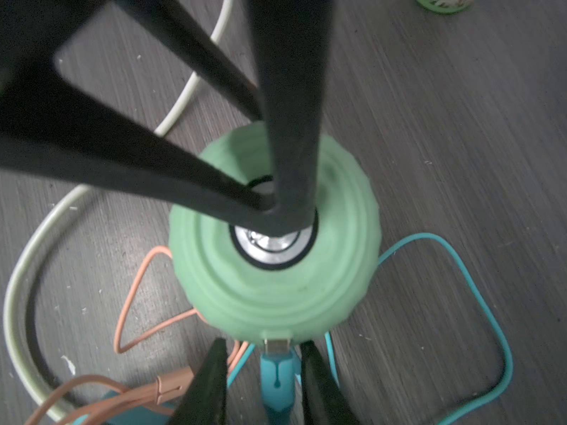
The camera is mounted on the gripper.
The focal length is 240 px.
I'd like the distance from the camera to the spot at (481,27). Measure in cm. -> 21.7 centimeters.
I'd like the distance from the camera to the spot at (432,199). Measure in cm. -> 19.1 centimeters.
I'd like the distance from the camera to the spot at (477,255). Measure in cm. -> 18.5 centimeters.
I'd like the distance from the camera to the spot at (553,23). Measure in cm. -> 21.8 centimeters.
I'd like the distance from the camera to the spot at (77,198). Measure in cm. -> 18.4 centimeters.
